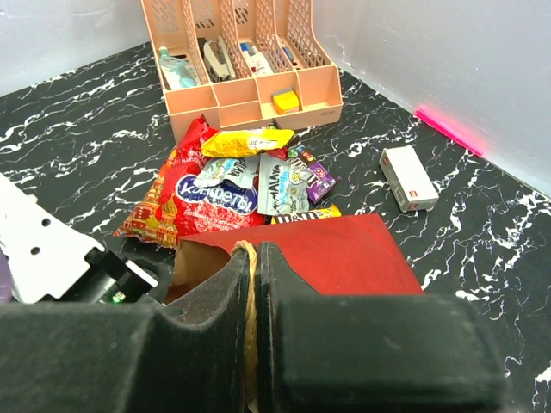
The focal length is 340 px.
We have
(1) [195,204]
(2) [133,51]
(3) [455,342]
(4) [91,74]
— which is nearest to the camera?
(3) [455,342]

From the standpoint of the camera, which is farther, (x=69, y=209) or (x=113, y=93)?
(x=113, y=93)

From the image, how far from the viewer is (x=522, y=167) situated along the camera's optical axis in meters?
0.621

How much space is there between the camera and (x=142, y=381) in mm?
36

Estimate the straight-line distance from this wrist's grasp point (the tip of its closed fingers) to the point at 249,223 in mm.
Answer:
325

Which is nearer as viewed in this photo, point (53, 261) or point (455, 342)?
point (455, 342)

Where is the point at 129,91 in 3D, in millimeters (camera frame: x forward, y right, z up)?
(703, -307, 247)

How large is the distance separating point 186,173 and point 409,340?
489mm

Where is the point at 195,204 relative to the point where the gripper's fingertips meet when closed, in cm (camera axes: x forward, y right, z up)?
(32.0, -10.4, 2.4)

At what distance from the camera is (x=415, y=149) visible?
0.652 meters

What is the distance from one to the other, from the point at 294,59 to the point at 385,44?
0.201 m

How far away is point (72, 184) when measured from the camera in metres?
0.560

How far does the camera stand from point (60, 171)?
57.4cm

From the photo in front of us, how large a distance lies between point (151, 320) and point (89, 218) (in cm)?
55.9

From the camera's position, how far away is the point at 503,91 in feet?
1.921

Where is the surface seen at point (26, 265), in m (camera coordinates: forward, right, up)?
(0.230, -0.172, -0.038)

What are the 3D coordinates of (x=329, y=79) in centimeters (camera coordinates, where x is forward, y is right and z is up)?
(65.8, 10.4, 25.4)

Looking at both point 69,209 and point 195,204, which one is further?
point 69,209

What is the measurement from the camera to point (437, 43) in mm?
626

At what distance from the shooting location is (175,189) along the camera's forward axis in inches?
18.78

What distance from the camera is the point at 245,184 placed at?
475mm

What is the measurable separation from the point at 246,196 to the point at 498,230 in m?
0.420

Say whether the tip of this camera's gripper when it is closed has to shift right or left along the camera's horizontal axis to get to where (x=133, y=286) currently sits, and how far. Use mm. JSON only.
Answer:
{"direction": "left", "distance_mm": 112}

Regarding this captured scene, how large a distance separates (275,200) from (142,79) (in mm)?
450

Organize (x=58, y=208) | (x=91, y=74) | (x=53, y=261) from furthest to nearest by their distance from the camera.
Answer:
(x=91, y=74)
(x=58, y=208)
(x=53, y=261)

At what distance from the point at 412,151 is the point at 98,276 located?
1.740ft

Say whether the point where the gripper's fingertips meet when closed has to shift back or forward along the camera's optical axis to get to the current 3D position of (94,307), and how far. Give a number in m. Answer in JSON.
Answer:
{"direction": "back", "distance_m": 0.115}
